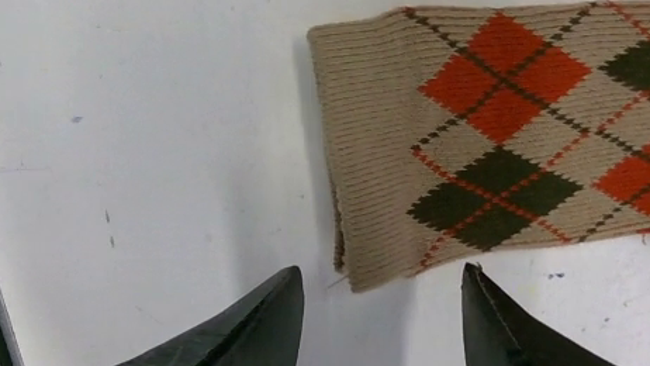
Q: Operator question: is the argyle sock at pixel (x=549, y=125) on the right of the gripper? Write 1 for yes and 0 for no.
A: 1
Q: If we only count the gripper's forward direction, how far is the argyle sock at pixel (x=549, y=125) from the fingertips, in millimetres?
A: 47
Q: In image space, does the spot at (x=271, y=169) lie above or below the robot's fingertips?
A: above
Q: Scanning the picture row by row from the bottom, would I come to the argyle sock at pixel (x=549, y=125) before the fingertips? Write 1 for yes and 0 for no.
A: 0
